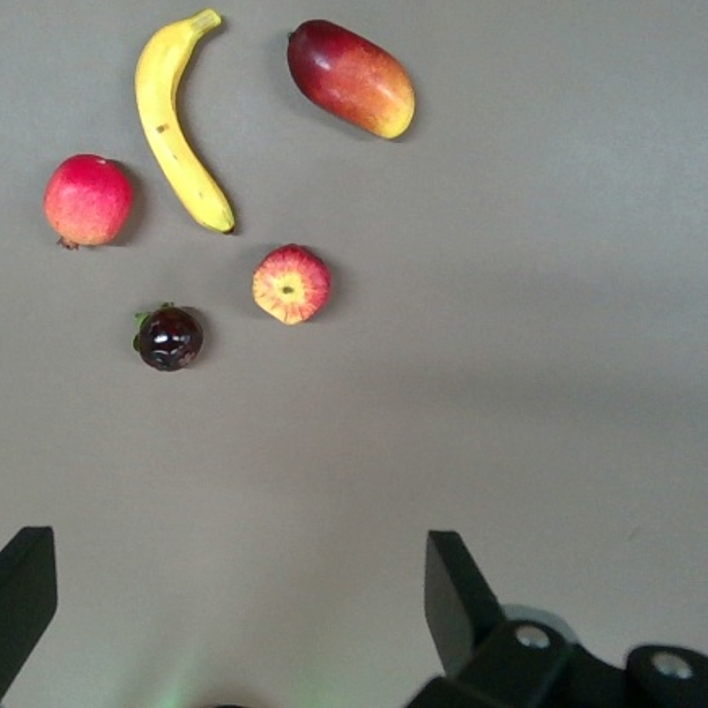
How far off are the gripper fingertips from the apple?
approximately 39 centimeters

